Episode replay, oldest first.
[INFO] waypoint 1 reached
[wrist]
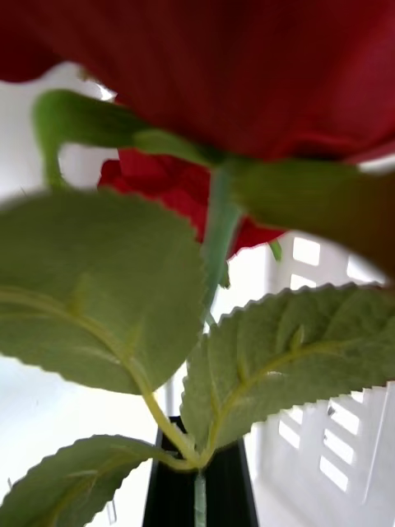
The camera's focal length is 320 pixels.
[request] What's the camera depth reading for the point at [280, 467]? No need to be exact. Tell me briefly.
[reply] 263 millimetres or so.
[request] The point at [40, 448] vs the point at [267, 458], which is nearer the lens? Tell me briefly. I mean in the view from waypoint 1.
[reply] The point at [40, 448], I think.
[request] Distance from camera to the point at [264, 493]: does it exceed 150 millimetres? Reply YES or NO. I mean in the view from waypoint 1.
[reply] YES
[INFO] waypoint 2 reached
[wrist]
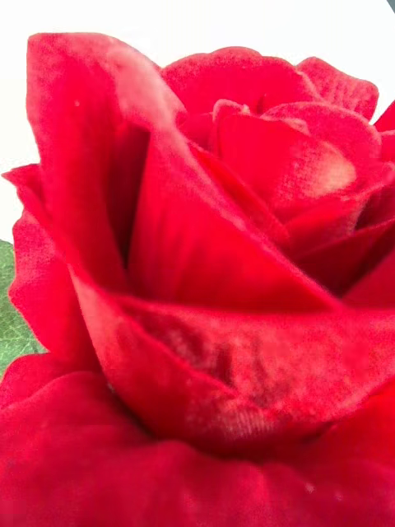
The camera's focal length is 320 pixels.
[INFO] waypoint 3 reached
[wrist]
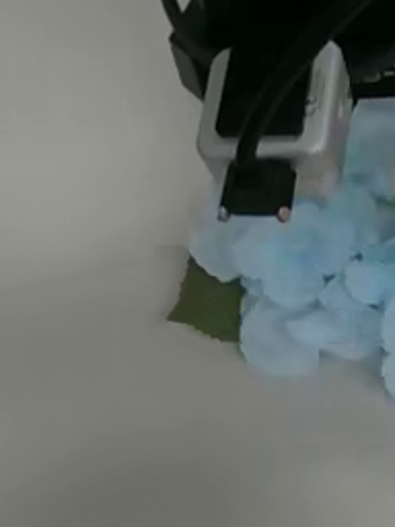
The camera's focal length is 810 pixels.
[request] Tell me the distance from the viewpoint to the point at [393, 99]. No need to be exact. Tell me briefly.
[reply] 315 millimetres from the camera.
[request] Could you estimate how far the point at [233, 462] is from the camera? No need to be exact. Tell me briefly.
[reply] About 354 millimetres from the camera.
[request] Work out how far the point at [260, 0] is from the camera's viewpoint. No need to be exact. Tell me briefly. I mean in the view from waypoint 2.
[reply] Roughly 241 millimetres from the viewpoint.
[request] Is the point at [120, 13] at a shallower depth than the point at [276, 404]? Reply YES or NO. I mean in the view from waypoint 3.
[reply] NO
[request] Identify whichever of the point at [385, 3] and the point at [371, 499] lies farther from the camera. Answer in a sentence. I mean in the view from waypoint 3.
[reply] It would be the point at [371, 499].
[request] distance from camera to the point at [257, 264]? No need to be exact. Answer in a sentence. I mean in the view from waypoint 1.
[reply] It's 231 millimetres away.
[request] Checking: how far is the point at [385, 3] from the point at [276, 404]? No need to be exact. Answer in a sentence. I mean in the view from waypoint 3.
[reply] It comes to 179 millimetres.
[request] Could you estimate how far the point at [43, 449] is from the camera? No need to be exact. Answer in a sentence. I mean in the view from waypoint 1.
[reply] It's 180 millimetres away.
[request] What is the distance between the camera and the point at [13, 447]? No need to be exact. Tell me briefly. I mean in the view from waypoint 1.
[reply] Depth: 174 millimetres.
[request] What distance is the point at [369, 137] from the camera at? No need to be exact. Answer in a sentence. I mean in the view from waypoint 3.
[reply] That's 319 millimetres.
